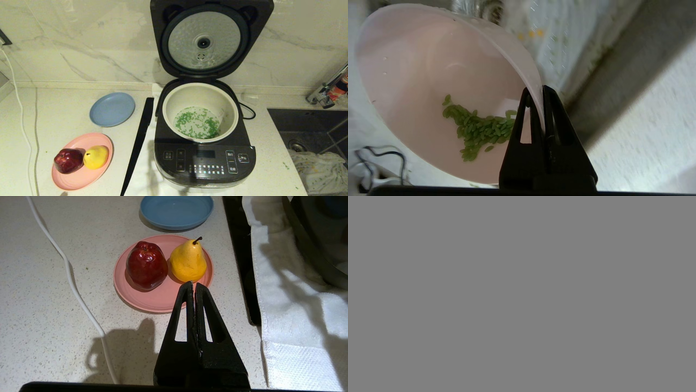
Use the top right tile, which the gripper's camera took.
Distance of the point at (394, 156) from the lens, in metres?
Around 0.441 m.

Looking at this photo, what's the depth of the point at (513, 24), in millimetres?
Around 396 mm.

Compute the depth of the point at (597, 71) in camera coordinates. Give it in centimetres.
Around 37.6 cm.

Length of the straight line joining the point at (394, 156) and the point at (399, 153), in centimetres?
Around 3.0 cm.

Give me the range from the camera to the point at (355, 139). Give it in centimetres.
Around 45.0 cm.

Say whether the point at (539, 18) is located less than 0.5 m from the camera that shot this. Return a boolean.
True

